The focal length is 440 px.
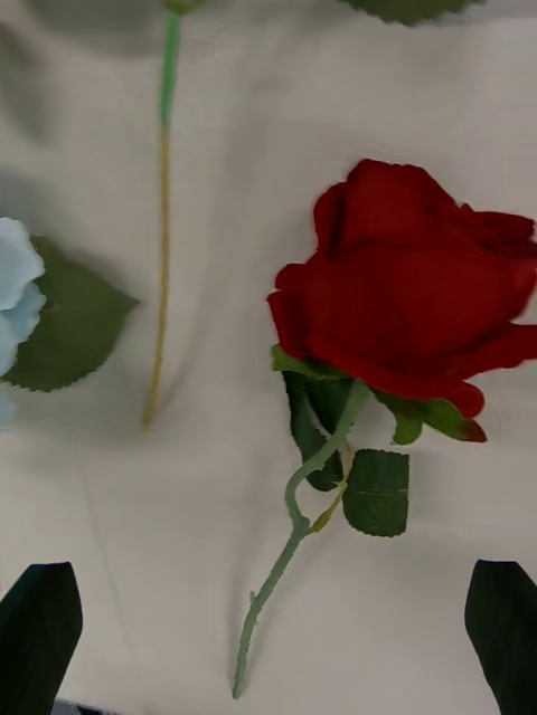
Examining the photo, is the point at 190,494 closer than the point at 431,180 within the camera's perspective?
No

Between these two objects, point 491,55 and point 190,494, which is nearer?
point 491,55

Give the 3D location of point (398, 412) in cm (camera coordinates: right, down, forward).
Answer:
(4.3, 1.7, 13.8)

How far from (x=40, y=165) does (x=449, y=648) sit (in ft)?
1.011

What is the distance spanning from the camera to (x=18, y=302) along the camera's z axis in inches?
6.49

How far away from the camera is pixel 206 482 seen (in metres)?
0.230

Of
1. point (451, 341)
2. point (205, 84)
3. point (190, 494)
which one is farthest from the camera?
point (190, 494)

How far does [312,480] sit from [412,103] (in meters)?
0.152

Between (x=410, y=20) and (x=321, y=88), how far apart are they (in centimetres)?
3.4

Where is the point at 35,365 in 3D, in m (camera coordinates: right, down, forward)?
(-0.105, 0.003, 0.203)

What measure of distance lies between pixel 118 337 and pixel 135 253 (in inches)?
1.70

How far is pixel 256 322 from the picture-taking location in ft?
0.635

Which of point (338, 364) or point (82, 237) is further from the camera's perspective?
point (82, 237)

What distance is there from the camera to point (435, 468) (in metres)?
0.193

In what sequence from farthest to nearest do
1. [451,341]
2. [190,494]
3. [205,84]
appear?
[190,494], [205,84], [451,341]

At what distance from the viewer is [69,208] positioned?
20.0 cm

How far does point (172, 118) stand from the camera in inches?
6.90

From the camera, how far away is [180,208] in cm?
18.6

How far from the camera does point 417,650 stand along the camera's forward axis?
229mm

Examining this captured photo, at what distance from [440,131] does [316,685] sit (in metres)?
0.295

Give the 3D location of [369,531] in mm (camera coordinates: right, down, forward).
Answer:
(40, 65, 166)

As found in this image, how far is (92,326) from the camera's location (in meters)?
0.204
